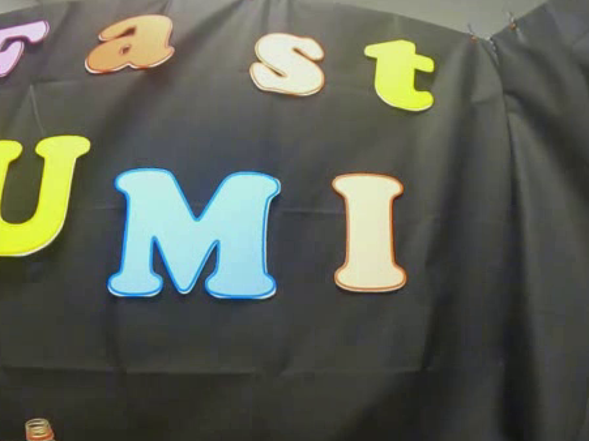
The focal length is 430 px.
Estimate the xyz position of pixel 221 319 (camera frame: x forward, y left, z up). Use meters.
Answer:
(0.771, 0.140, -0.209)

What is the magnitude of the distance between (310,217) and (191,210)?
235 millimetres

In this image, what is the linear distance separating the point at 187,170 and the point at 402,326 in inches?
22.43

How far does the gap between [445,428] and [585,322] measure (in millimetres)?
385

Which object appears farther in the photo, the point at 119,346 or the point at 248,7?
the point at 248,7

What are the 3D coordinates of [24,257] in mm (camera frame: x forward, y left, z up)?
(751, 565, -52)

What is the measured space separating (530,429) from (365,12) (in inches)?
47.81

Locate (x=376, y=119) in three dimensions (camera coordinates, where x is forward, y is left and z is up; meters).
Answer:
(0.928, -0.183, 0.270)

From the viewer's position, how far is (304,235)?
2.731ft

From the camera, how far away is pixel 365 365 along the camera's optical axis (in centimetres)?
77.9

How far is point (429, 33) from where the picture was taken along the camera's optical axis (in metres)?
1.039

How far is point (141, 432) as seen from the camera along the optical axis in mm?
689

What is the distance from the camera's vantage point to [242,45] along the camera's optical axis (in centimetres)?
94.2

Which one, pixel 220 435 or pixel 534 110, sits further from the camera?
pixel 534 110

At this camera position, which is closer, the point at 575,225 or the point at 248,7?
the point at 575,225

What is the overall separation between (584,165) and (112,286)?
1.004 meters

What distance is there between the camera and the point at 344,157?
0.890 metres

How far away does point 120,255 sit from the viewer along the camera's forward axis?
0.781 m

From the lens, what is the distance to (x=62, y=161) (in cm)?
81.5

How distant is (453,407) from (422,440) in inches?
4.35

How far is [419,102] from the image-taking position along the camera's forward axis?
960mm
